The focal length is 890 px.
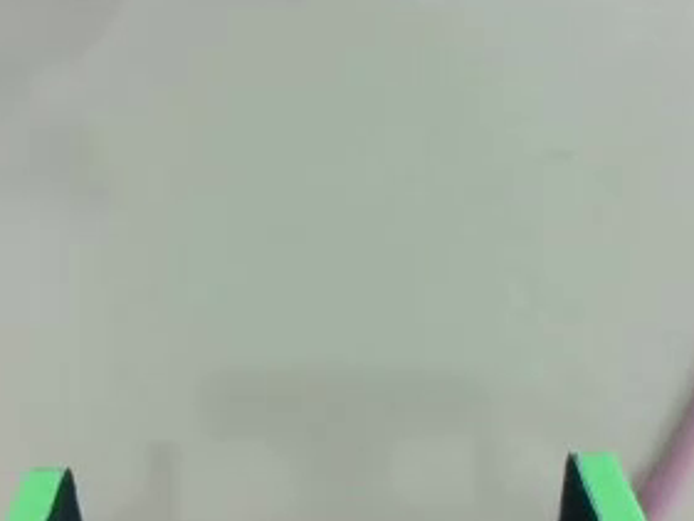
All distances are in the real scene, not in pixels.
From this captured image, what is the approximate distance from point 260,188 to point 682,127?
0.15 metres

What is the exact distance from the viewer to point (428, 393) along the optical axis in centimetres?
27.0

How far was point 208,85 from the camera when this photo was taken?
0.27 meters

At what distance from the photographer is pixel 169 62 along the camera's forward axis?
10.47 inches

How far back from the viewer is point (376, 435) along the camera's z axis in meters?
0.27

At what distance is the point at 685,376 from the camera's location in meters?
0.29

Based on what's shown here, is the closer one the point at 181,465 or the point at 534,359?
the point at 181,465

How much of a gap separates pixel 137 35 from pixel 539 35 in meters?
0.13

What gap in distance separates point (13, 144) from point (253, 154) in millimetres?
73

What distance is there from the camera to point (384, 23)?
28.0 cm

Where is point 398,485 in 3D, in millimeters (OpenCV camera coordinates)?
(16, 68, 265)

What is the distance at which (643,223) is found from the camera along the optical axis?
290mm

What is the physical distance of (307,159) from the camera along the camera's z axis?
0.27 m

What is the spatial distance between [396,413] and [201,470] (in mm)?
60

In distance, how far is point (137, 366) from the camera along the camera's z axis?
0.837ft

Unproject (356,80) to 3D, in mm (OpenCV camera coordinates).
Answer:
(3, -56, 276)

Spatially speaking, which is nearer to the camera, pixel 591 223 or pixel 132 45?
pixel 132 45

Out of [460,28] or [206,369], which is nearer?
[206,369]

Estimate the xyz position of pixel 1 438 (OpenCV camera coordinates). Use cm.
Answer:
(-10.0, 5.3, 24.5)

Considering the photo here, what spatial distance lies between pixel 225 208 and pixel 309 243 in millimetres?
27

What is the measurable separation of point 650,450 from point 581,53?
135 mm
